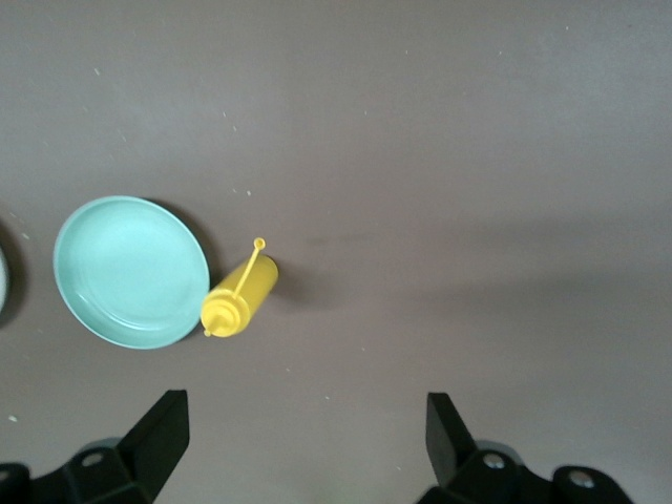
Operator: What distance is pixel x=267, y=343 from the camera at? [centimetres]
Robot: Looks like 54.5 centimetres.
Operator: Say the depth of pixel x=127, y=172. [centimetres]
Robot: Pixel x=127, y=172 sits about 50.0 centimetres away.
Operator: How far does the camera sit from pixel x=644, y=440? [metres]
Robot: Somewhere near 0.549 metres.
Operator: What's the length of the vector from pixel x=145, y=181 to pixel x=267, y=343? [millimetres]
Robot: My estimate is 259 millimetres.
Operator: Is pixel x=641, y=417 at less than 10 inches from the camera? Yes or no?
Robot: No.
